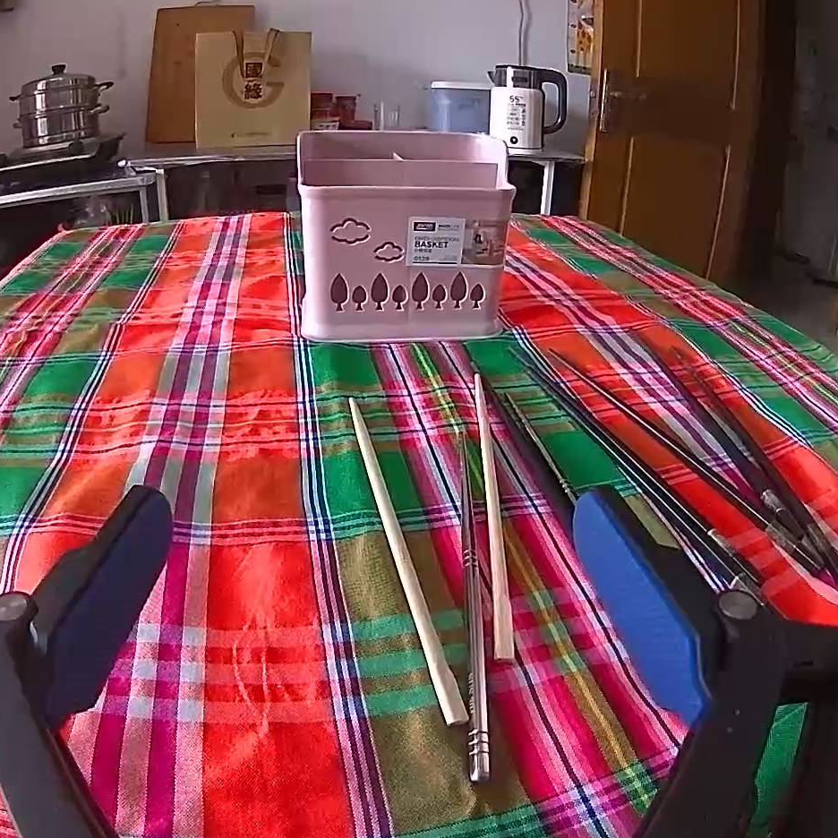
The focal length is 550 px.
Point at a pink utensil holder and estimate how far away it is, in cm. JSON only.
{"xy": [404, 214], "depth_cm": 35.4}
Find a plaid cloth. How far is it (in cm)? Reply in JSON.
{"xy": [264, 728], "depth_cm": 13.8}
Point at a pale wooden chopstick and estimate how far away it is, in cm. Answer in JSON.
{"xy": [448, 691], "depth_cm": 15.1}
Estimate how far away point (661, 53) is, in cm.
131.0
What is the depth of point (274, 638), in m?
0.172
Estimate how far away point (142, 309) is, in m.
0.421
